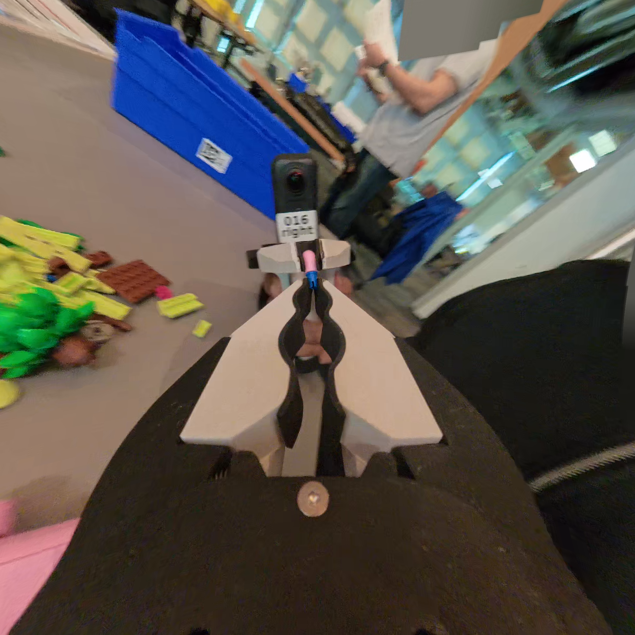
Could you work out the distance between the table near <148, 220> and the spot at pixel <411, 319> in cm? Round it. 310 centimeters.
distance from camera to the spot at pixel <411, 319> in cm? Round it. 310 centimeters.
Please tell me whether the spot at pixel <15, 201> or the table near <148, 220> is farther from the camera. The table near <148, 220>.
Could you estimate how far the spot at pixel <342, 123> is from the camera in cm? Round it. 215 centimeters.
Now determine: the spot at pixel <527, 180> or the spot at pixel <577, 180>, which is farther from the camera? The spot at pixel <527, 180>.
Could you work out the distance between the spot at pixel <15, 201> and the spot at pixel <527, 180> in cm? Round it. 469 centimeters.
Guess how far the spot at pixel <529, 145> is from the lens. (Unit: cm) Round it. 378 centimeters.
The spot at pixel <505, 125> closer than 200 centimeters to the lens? No.
